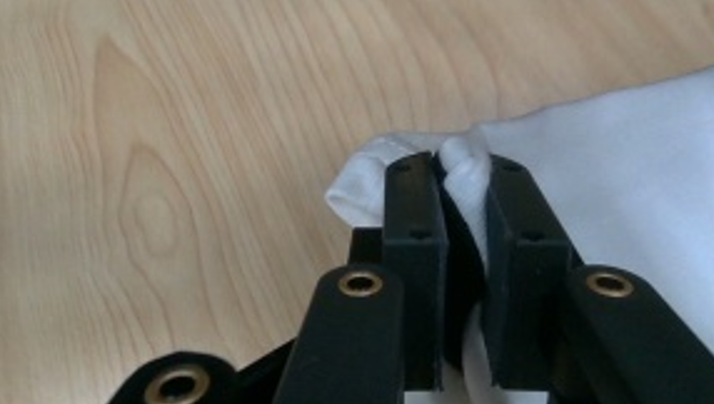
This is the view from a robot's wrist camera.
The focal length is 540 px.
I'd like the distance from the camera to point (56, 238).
18.0 cm

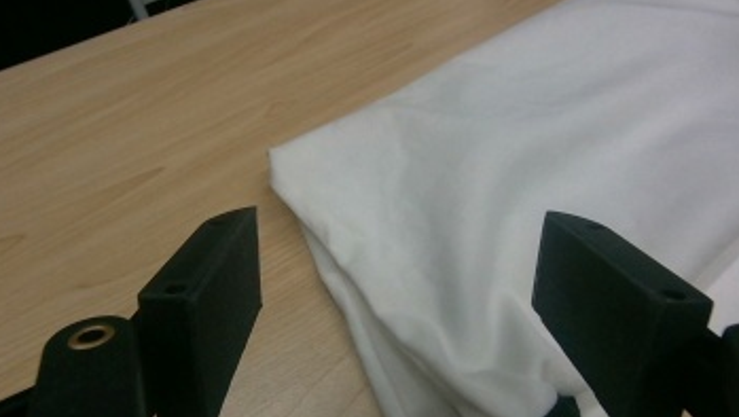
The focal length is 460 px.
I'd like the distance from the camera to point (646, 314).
7.0 cm

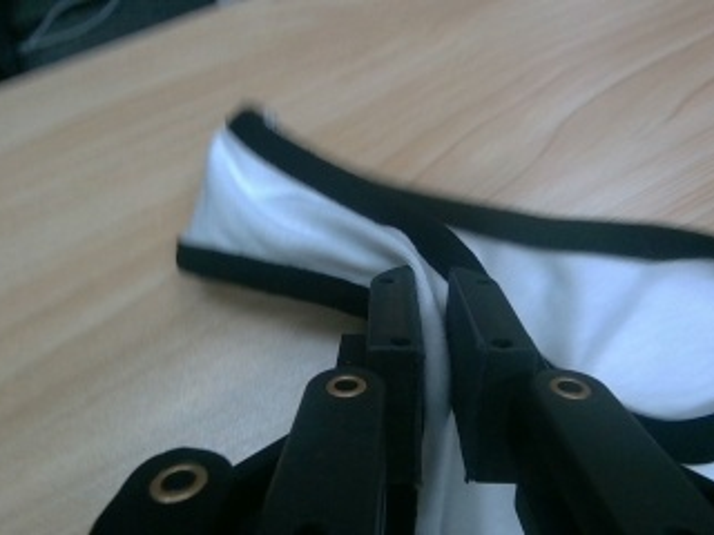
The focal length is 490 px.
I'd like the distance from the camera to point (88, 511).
11.6 cm

